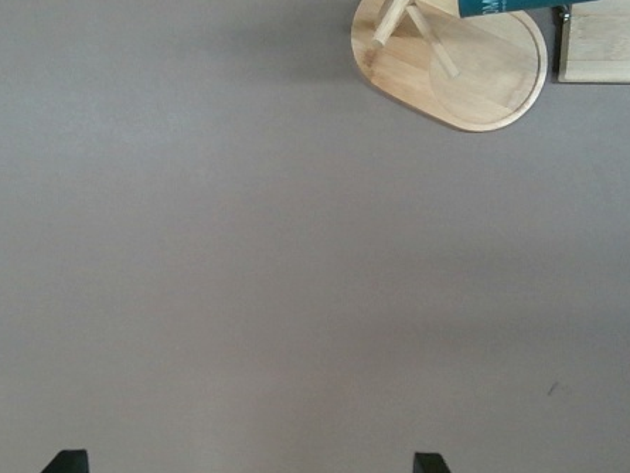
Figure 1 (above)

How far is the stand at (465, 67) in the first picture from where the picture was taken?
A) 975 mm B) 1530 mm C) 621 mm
C)

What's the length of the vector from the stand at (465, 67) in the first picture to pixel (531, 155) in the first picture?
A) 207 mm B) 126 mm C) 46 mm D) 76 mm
B)

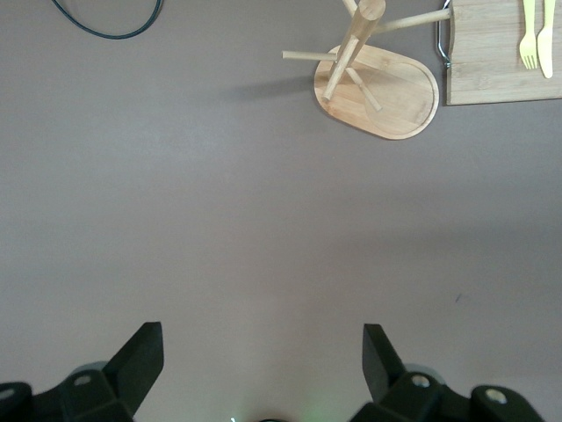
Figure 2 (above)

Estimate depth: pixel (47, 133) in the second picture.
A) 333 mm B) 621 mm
B)

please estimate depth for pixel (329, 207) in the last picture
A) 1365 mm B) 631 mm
B)

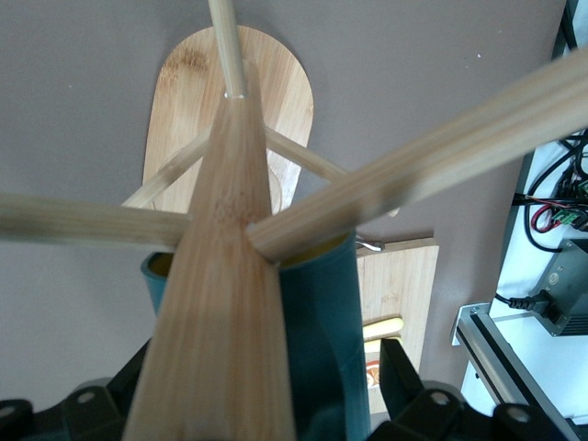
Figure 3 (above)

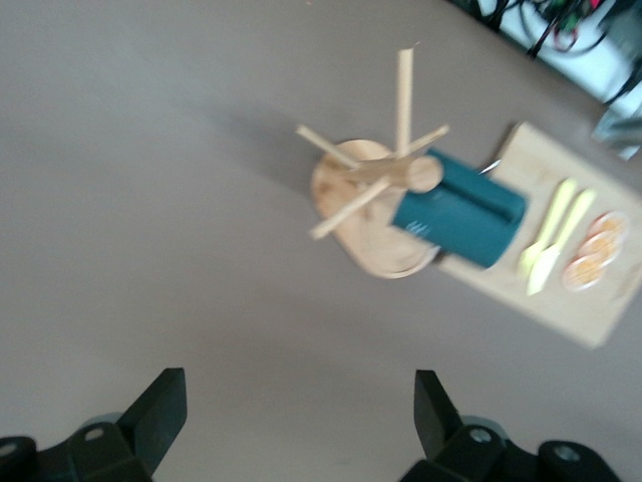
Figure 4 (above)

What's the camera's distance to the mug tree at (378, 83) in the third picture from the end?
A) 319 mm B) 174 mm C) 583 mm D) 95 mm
C)

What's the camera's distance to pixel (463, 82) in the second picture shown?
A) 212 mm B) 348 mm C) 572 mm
C)

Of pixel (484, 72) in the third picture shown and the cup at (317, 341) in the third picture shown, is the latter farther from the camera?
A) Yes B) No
B)

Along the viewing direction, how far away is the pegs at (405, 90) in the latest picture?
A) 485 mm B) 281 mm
B)

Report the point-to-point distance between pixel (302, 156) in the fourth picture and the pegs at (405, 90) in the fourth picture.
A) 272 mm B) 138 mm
A)

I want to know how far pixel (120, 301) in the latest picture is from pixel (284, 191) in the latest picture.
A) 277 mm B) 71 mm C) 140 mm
A)

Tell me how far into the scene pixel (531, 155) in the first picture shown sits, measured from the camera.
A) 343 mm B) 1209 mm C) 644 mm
C)

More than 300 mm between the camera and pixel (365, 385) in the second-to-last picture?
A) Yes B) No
B)

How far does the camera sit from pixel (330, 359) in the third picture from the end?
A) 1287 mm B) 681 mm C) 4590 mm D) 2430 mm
B)

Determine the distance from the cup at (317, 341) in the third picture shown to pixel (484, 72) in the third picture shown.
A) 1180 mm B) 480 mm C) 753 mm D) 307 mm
D)

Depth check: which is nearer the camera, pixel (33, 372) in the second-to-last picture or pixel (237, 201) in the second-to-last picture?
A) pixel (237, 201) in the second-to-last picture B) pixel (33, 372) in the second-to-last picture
A)

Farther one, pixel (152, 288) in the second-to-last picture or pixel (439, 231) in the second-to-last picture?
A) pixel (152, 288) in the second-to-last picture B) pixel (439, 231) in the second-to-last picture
B)

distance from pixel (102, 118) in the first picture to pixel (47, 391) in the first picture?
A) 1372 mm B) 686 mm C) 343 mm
C)

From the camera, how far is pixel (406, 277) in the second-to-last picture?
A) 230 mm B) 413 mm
B)

